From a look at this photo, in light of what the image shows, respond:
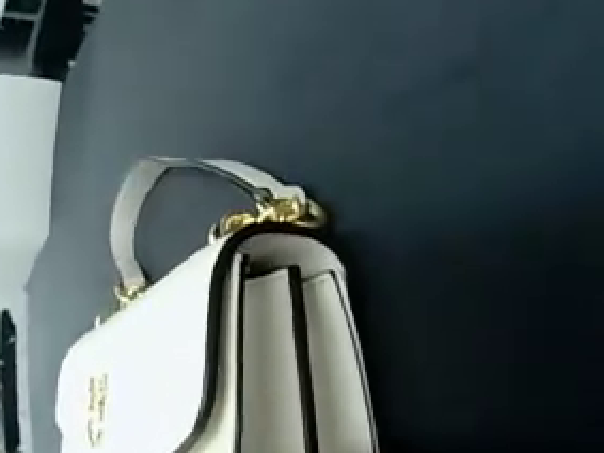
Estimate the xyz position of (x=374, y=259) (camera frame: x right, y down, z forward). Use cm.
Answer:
(2.3, 1.0, 13.9)

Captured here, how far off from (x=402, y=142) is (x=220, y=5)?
17.5 centimetres

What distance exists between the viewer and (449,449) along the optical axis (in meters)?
0.106

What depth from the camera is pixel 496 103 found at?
11.3 centimetres

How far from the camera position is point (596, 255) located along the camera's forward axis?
3.45 inches

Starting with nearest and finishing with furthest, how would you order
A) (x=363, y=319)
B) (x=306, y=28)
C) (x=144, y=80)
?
(x=363, y=319) → (x=306, y=28) → (x=144, y=80)

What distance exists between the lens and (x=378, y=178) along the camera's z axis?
5.64 inches

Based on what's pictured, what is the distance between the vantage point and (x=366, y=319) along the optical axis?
135 mm

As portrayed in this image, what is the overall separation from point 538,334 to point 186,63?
25.7 centimetres

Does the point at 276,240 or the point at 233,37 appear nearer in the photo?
the point at 276,240

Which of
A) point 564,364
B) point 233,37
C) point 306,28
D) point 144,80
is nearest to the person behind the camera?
point 564,364

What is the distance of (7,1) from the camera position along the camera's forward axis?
8.668ft

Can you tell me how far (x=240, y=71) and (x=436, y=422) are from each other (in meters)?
0.183

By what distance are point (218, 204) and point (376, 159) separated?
3.87 inches

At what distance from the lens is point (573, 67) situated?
0.096m

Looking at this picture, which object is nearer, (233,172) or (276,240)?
(276,240)

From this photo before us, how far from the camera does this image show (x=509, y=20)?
111mm

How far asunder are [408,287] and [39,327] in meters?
0.704

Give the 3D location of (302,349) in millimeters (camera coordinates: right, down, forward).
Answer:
(0, 37, 132)

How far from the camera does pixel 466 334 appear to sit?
11.1 cm

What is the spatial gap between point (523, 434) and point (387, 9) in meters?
0.139

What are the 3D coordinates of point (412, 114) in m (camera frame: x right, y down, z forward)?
(0.035, -0.036, 0.136)
